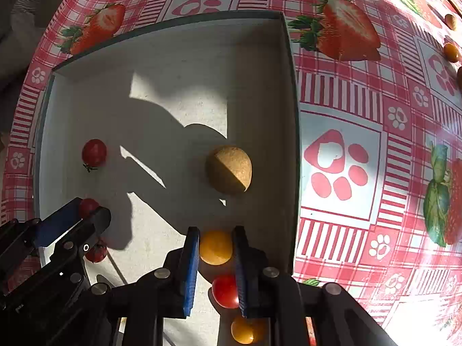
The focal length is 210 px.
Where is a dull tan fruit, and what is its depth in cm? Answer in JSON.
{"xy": [228, 167], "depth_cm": 10.8}
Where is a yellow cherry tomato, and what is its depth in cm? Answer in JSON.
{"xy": [215, 243], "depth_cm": 11.7}
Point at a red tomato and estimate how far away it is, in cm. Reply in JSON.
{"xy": [224, 285], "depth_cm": 11.6}
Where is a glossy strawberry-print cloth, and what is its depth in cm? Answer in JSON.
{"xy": [376, 127], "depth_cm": 11.1}
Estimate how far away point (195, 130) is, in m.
0.138
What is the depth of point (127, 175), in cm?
15.0
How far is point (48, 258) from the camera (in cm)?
15.0
